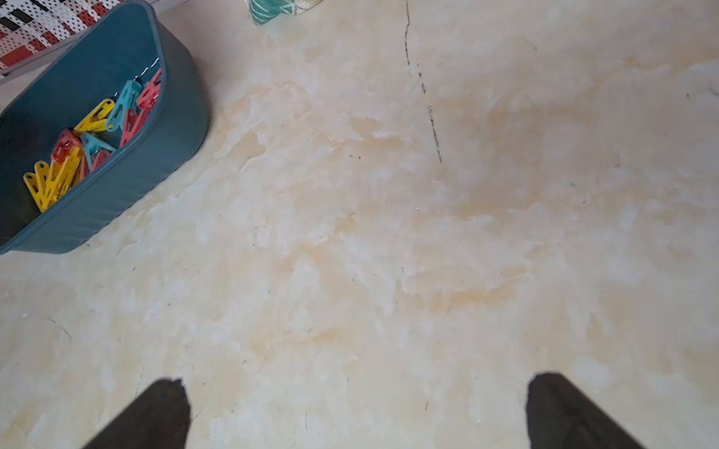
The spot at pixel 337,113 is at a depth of 12.7 in.
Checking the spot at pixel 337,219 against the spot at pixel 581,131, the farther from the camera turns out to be the spot at pixel 337,219.
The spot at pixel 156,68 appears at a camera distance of 16.5 in.
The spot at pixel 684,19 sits 9.3 in from the camera.
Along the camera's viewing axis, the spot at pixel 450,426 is 9.5 in out.
